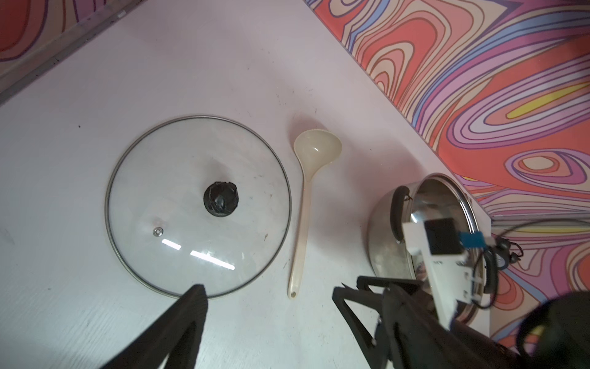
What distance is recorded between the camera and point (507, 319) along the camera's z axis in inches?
25.97

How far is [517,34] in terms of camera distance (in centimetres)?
40.9

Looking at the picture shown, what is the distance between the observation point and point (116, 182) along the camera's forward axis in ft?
0.834

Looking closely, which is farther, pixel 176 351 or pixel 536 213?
pixel 536 213

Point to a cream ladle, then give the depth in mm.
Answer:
[303, 207], 376 mm

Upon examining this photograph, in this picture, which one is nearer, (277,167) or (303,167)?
(277,167)

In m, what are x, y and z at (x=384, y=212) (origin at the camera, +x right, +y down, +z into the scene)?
(0.165, 0.054, 0.387)

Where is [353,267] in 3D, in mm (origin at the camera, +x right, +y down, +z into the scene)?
(114, 160, 411)

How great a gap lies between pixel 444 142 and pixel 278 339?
0.695m

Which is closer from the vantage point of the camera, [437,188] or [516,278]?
[437,188]

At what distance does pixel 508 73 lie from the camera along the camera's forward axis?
1.516 ft

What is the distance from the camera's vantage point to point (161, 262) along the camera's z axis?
26.2 cm

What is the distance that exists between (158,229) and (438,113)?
71.6 centimetres

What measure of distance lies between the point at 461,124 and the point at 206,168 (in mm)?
685

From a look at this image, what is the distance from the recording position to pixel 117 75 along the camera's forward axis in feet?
0.901

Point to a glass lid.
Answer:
[166, 179]

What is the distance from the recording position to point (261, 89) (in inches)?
14.96

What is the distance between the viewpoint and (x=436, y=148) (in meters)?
0.684

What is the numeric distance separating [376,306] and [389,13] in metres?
0.548
